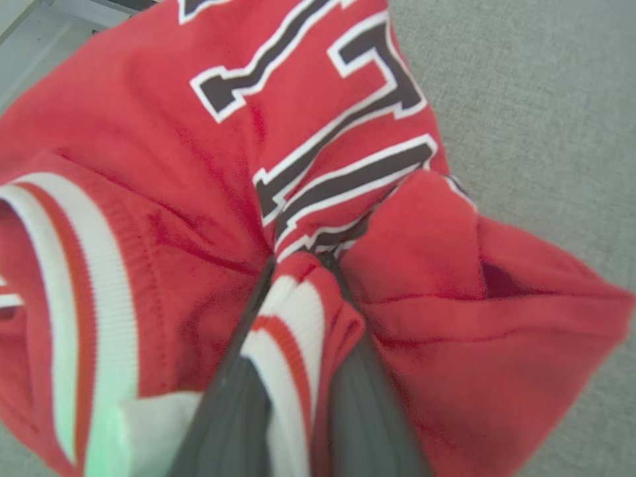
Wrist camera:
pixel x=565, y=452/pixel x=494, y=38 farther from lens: pixel x=494, y=38
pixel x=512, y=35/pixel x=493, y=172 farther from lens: pixel x=512, y=35
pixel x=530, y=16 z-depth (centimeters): 15
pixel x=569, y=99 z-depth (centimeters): 13
